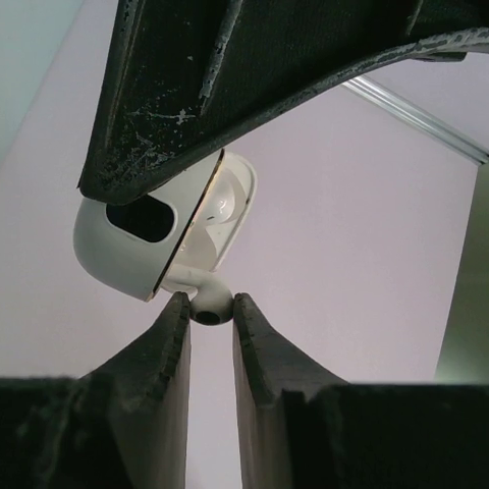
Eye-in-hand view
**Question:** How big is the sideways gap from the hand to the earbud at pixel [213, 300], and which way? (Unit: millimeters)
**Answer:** 1 to the right

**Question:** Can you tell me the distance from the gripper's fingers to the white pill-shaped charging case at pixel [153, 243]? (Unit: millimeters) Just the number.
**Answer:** 33

